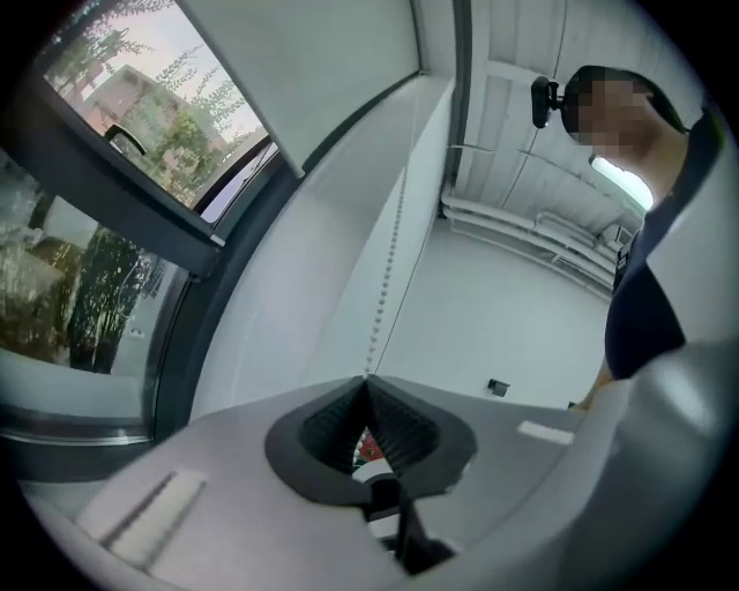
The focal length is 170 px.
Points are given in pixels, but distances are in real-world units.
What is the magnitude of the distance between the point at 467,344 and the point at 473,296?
1.694 ft

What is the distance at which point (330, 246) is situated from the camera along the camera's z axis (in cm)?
28.0

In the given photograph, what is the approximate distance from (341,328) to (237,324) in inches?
7.86

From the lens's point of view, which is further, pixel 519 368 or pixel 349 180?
pixel 519 368

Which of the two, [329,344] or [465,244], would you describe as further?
[465,244]

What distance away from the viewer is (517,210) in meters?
1.50

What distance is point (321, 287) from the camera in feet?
0.85

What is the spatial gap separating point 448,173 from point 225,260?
7.016 ft

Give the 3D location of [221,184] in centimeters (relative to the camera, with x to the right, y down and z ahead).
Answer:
(-40.5, -30.5, 36.1)

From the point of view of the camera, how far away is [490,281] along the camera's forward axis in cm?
168.1

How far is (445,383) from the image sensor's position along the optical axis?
1478 mm

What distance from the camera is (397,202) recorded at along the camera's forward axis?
33.6 centimetres

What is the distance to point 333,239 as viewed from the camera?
0.28 meters

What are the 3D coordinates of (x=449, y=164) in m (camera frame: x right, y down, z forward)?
(0.878, -1.316, 1.458)

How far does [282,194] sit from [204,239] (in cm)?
18.7

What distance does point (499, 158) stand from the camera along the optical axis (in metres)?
1.14
